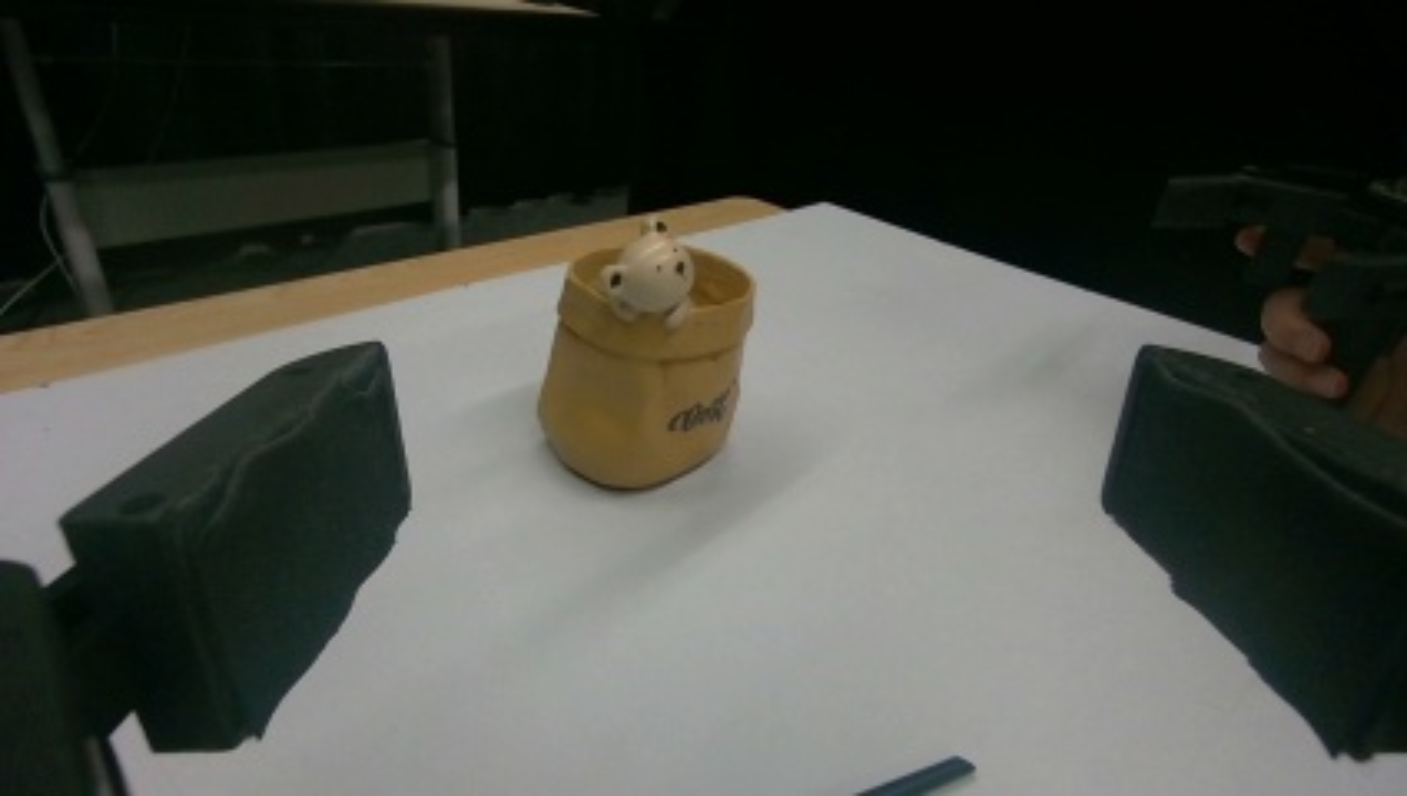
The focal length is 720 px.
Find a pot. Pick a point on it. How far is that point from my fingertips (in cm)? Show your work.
Where the fingertips would meet: at (768, 411), depth ≈ 11.2 cm
Pot: at (648, 389), depth ≈ 26.5 cm
Ahead = object depth - fingertip depth = 26.5 - 11.2 = 15.3 cm
Right of the fingertips ≈ -3.0 cm
Down from the fingertips ≈ -0.5 cm
Distance = √(ahead² + right² + down²) = √(15.3² + (-3.0)² + (-0.5)²) = 15.6 cm
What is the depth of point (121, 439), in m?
0.28
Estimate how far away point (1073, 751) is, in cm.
21.4
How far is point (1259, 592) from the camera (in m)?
0.07
